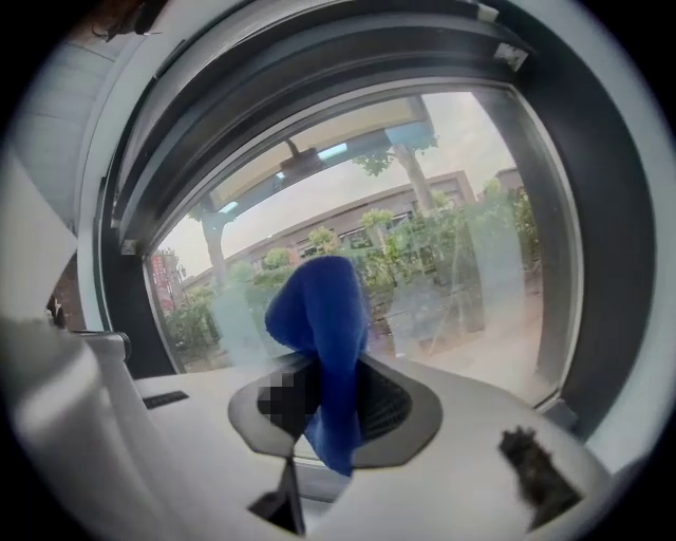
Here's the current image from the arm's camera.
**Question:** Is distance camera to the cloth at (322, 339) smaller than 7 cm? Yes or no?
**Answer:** No.

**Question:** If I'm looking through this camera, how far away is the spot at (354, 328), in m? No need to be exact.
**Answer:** 0.09 m.

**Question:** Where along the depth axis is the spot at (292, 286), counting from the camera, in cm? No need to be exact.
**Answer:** 10 cm.

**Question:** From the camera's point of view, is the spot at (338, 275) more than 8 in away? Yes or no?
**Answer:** No.

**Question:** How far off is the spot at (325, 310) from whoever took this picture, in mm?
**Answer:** 95 mm.

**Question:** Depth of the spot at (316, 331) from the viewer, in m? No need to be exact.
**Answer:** 0.09 m.

